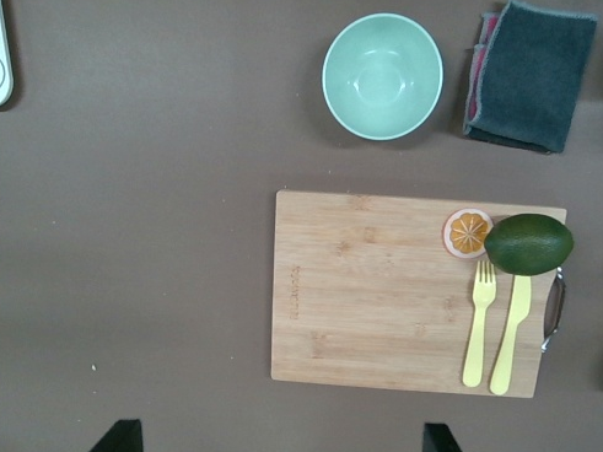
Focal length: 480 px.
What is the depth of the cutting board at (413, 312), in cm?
59.9
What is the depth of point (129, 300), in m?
0.60
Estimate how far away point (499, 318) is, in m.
0.56
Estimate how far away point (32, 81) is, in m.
0.55
